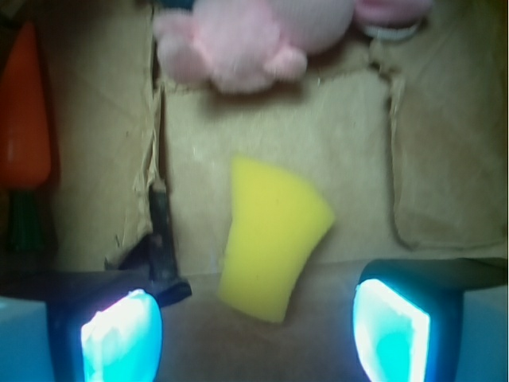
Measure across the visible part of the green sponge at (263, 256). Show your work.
Actual span ≈ 5.7 cm
Opposite edges: (246, 314), (289, 172)
Span in pixels = √((289 - 246)² + (314 - 172)²) = 148 px
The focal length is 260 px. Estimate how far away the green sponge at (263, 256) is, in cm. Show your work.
Depth = focal length · actual span / span in pixels = 260 · 5.7 / 148 = 10.0 cm
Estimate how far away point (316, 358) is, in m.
0.116
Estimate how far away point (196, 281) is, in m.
0.125
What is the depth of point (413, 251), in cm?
10.9
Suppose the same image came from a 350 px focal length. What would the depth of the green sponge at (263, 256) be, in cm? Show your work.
Depth = focal length · actual span / span in pixels = 350 · 5.7 / 148 = 13.5 cm
